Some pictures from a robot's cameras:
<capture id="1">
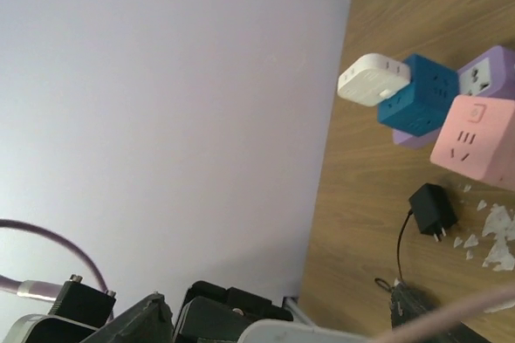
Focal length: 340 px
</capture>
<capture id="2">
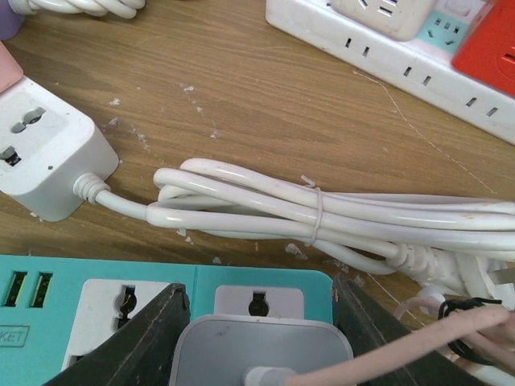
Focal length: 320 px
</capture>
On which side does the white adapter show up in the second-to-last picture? right
